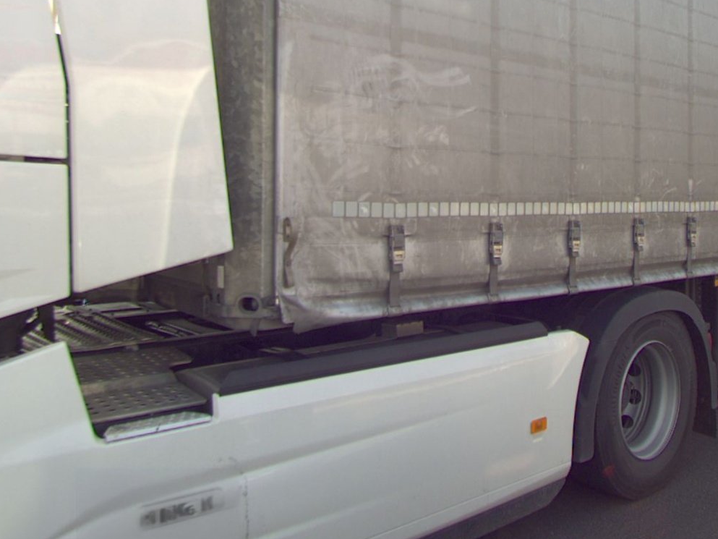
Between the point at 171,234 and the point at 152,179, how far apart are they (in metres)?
0.16

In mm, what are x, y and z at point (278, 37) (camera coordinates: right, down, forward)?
(-258, -707, 2239)

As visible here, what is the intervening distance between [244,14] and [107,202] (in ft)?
2.33

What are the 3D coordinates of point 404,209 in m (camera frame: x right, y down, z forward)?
(0.16, -0.20, 2.48)

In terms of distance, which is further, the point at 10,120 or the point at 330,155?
the point at 330,155

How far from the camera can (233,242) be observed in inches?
90.8

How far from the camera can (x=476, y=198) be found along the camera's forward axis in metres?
2.64

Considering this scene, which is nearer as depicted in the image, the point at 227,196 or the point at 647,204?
the point at 227,196

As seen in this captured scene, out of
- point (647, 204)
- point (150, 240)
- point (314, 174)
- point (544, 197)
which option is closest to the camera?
point (150, 240)

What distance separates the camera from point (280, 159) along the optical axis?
7.50 ft

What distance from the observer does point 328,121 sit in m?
2.35

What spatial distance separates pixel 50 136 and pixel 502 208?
5.31 feet

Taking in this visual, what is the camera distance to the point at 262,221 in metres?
2.28

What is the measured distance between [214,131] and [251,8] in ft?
1.36

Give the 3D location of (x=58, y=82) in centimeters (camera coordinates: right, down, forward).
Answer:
(-79, -47, 190)

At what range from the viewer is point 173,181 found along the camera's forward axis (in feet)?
6.81

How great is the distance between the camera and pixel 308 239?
7.64 feet

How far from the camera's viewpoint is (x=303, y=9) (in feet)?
7.46

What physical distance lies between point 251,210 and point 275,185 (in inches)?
4.1

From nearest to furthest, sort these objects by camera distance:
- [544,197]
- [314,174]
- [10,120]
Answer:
[10,120] → [314,174] → [544,197]

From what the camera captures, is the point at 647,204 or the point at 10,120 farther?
the point at 647,204

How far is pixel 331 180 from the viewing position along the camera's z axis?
7.79 ft

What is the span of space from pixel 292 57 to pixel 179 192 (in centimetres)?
57
